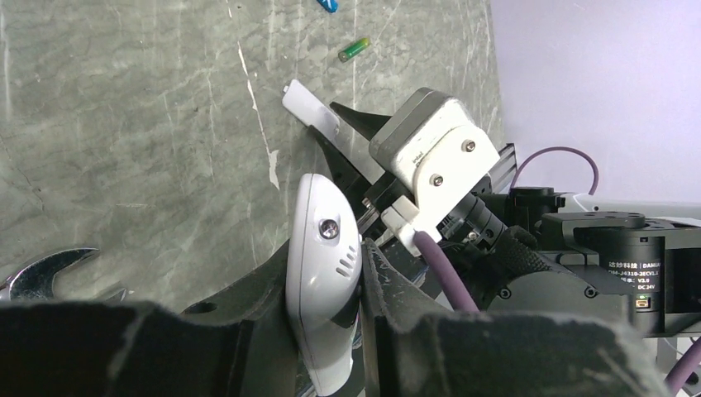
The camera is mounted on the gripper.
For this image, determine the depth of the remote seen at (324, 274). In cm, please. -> About 9.5 centimeters.
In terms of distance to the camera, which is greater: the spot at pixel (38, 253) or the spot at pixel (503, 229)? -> The spot at pixel (503, 229).
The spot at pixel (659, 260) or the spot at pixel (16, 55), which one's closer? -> The spot at pixel (16, 55).
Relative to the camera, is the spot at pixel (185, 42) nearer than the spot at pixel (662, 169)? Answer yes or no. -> Yes.
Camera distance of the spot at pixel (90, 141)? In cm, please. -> About 19.2 centimeters.
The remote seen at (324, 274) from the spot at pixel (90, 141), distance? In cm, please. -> About 17.4 centimeters.
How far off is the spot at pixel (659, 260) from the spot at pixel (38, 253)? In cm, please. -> About 33.3 centimeters.
